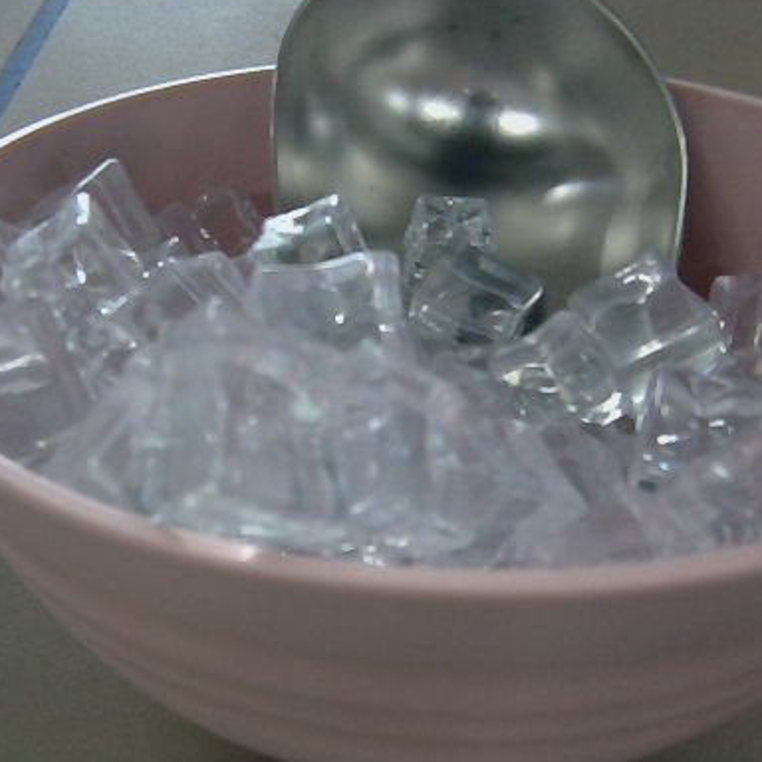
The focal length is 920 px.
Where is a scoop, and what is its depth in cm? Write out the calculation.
Pixel: (481, 114)
Endpoints: (272, 141), (685, 141)
Size in pixels = 685 - 272 = 413 px
Physical size ≈ 9.5 cm
Depth = focal length × physical size / size in pixels = 920 × 9.5 / 413 = 21.2 cm
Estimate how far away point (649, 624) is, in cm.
11.0
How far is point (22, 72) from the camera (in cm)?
36.5
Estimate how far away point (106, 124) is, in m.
0.205
